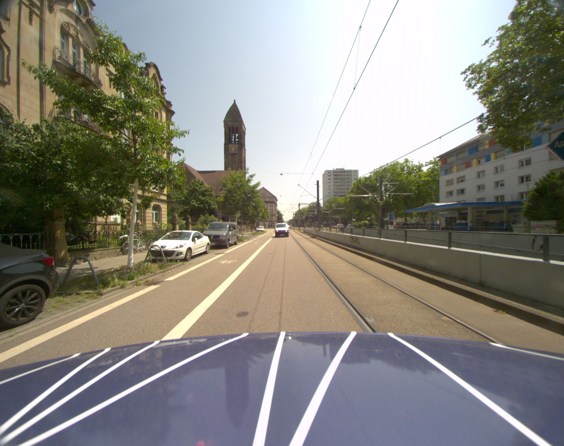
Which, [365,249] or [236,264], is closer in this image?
[236,264]

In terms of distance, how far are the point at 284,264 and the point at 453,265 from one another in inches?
231

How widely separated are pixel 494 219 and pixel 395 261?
163 feet

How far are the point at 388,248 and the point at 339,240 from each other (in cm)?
759

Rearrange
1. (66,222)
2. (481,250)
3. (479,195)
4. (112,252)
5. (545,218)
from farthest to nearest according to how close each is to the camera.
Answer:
(479,195)
(545,218)
(481,250)
(112,252)
(66,222)

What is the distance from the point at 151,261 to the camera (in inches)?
355

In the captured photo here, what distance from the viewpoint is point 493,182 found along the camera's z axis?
134 feet

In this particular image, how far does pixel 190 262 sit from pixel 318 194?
19423 millimetres

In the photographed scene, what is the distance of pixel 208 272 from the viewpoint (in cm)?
800

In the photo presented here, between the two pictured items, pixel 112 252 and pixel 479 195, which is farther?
pixel 479 195

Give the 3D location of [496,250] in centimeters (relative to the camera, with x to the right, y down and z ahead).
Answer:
(1228, 161, 1190)

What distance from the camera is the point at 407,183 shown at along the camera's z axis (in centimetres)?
6034

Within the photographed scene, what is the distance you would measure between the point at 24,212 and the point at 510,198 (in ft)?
192

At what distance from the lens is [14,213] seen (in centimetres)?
681

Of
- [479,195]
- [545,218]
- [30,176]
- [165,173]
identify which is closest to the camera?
[165,173]

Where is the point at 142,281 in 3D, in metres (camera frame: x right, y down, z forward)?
(-4.32, 1.82, 6.47)

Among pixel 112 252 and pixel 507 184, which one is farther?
pixel 507 184

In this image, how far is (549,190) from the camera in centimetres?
2038

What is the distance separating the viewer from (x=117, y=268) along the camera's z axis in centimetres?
830

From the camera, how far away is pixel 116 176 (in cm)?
590

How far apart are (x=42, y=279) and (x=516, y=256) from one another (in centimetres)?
1809

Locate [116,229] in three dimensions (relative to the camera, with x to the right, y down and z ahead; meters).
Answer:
(-12.37, 0.49, 15.65)

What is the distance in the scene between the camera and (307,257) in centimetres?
1099
